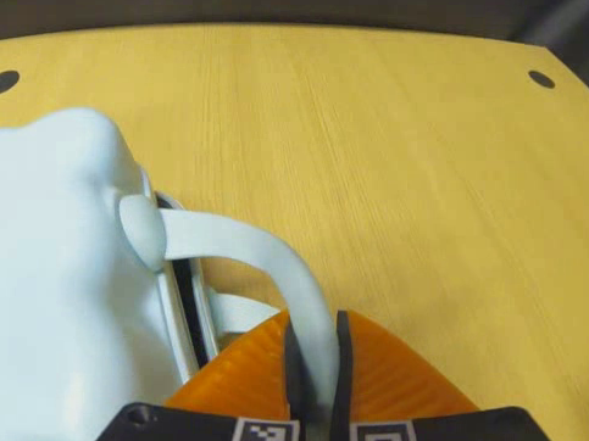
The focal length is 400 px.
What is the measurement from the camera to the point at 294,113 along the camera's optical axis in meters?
0.412

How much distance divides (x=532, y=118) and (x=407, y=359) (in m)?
0.517

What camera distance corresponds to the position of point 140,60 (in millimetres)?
440

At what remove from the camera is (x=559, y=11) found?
19.38 inches

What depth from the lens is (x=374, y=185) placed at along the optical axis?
14.39 inches

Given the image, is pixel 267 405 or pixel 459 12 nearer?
pixel 267 405

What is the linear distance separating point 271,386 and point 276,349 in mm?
22

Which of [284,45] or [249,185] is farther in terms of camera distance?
[284,45]

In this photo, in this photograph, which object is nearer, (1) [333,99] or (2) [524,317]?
(2) [524,317]

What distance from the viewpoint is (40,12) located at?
40.5cm

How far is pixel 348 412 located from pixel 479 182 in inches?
14.38

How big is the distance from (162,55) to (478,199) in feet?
1.427

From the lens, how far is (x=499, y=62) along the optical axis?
554 mm

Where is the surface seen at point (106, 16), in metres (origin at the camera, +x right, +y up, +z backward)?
(-0.284, 0.319, -0.446)

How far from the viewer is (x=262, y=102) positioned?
0.417 metres

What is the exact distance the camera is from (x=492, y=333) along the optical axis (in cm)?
28.8

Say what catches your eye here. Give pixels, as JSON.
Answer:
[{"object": "pale blue suitcase", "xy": [0, 296]}]

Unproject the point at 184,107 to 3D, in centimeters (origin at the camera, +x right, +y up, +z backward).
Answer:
(-12.3, 13.6, -39.9)
